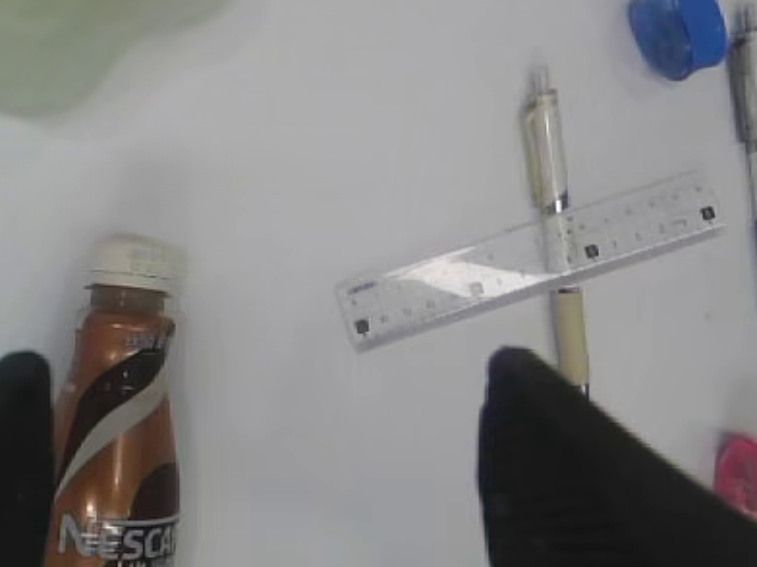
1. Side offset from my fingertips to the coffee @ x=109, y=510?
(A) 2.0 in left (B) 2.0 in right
A
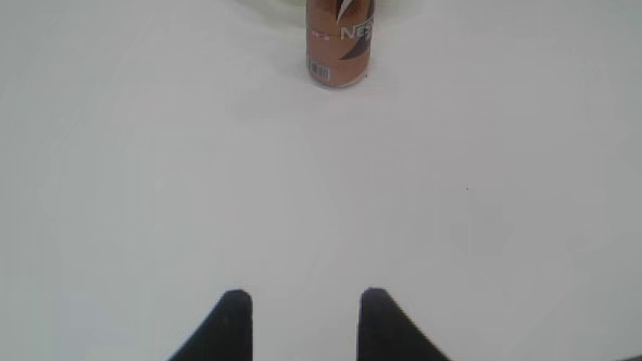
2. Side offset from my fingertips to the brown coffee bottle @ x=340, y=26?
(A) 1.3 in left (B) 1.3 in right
B
